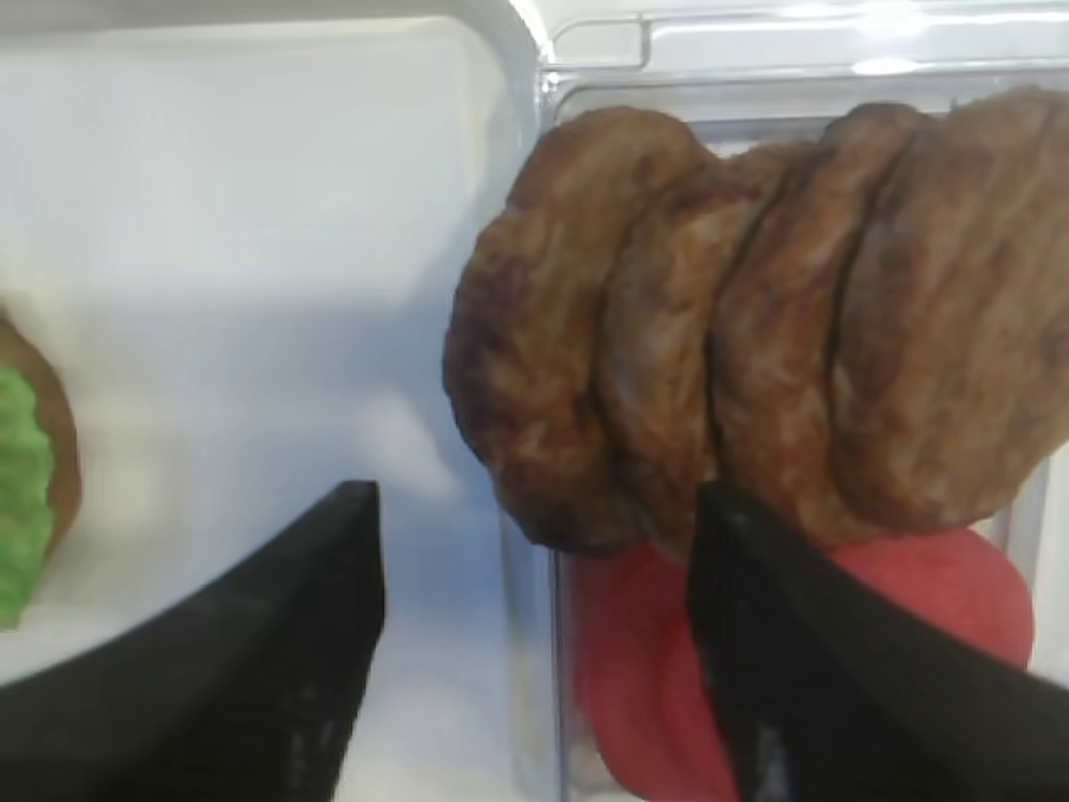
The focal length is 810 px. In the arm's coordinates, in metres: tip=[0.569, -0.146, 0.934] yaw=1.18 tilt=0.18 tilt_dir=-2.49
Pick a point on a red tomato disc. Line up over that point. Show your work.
Red tomato disc: at (947, 577)
Spot straight below the gripper: (564, 501)
Error right in the image ≈ 0.089 m
Error up in the image ≈ -0.037 m
Image right, in the arm's axes = (cos(yaw), sin(yaw)) = (cos(1.18), sin(1.18)) = (0.381, 0.925)
Image up, in the arm's axes = (-sin(yaw), cos(yaw)) = (-0.925, 0.381)
Move = error right × image right + error up × image up = 0.089 × (0.381, 0.925) + (-0.037) × (-0.925, 0.381) = (0.068, 0.068) m
Target = tip + move = (0.569, -0.146) + (0.068, 0.068) = (0.637, -0.078) m
Distance to move = √(0.068² + 0.068²) = 0.096 m
Lined up to begin with (within 0.02 m)? 0.096 ≥ 0.02, so no
